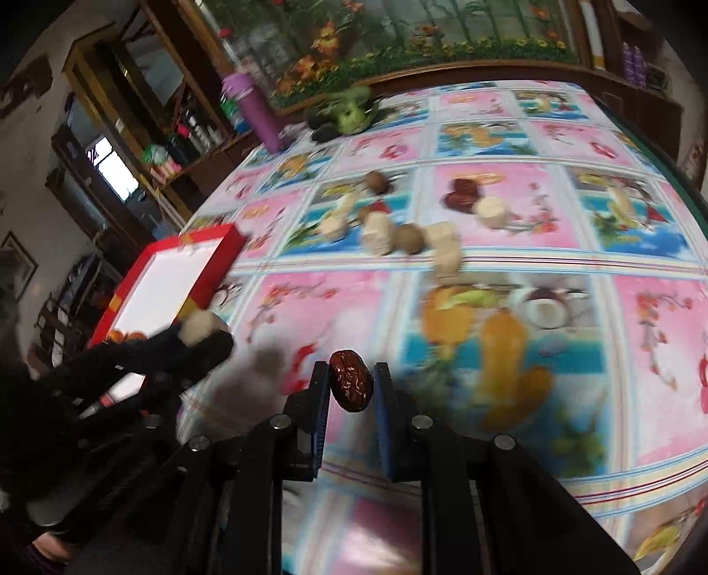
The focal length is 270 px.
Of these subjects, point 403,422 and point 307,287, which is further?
point 307,287

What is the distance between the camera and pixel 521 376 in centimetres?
11.4

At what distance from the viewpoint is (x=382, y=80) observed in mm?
903

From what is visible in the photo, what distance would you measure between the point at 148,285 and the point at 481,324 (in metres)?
0.443

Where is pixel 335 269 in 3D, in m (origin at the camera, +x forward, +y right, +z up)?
(0.213, -0.012, 0.023)

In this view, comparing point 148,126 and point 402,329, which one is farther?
point 148,126

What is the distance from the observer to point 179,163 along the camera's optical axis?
4.391ft

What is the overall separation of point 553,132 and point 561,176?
12.3 centimetres

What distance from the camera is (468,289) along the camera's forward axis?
157 millimetres

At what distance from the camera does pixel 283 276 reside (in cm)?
23.3

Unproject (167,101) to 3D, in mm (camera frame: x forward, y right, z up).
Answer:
(1462, -1575, 1700)

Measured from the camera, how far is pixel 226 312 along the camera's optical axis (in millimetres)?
235

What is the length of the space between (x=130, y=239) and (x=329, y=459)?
12.685 feet

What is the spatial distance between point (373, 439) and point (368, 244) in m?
0.133

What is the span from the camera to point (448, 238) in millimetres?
170

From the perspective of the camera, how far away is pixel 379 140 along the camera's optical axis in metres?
0.348

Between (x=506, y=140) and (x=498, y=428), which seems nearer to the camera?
(x=498, y=428)

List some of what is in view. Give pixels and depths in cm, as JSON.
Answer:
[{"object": "red date", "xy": [350, 385], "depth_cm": 10.8}]
